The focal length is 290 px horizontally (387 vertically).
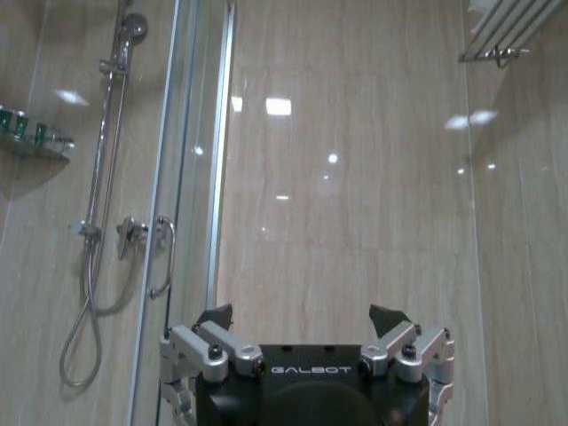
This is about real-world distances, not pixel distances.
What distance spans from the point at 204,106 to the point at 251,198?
0.332 m

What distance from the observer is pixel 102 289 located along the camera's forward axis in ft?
3.786

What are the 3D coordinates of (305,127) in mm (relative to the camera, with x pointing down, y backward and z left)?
(-298, -1296, -85)

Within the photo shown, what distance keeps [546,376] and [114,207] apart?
160.1 cm

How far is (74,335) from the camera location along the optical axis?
44.24 inches

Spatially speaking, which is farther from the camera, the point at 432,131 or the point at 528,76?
the point at 432,131

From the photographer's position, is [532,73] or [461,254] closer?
[532,73]

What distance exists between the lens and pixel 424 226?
1.236 meters

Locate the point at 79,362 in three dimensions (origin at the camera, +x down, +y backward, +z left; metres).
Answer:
(0.425, -1.109, 0.802)

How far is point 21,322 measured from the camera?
112.5 centimetres

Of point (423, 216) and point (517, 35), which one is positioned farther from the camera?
point (423, 216)

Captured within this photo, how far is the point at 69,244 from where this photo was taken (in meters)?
1.179

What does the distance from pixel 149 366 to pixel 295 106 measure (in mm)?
961

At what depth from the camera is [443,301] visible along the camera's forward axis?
1187mm

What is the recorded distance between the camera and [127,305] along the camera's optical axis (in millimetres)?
1148

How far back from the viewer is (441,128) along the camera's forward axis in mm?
1303

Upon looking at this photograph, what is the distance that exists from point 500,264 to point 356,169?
61.3 centimetres

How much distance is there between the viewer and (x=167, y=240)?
0.786m

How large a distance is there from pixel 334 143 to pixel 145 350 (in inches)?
37.05

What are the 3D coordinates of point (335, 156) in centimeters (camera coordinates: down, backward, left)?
(-19.8, -127.9, -21.3)

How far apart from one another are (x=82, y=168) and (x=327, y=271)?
1097mm
